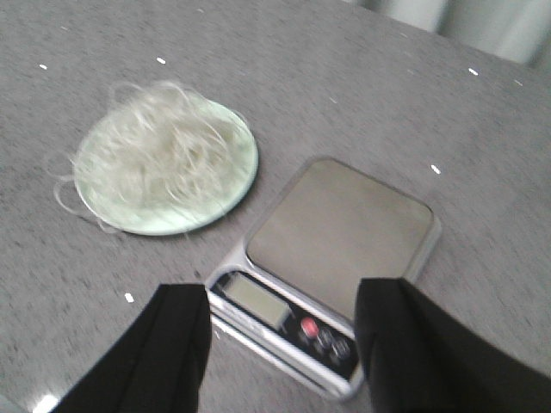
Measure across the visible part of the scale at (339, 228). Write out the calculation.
True size: about 19.4 cm
Edge pixels: (269, 360), (366, 175)
Size in pixels = sqrt((366 - 269)^2 + (360 - 175)^2) = 209 px
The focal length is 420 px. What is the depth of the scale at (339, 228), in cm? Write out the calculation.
Distance from the camera = focal length * true size / size in pixels = 420 * 19.4 / 209 = 39.0 cm
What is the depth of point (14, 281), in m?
0.39
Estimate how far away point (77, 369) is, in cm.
34.6
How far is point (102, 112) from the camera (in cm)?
50.4
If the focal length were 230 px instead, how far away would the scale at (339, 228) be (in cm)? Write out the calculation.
Distance from the camera = focal length * true size / size in pixels = 230 * 19.4 / 209 = 21.3 cm
